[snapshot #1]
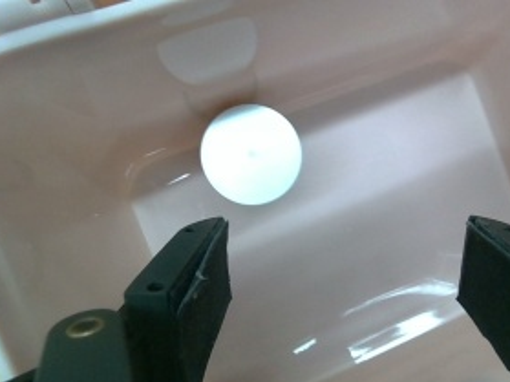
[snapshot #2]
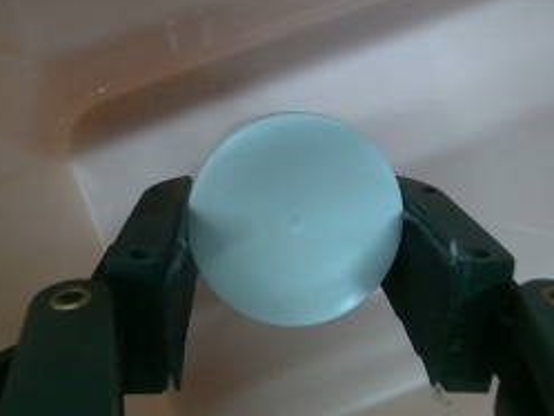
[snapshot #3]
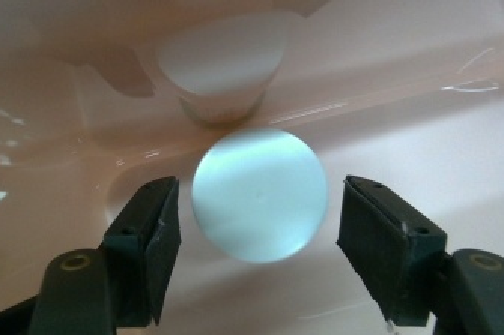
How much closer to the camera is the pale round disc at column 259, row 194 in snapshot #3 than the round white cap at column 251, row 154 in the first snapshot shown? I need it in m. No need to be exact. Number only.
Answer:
0.06
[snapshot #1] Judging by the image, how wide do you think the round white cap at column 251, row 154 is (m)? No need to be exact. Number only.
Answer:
0.04
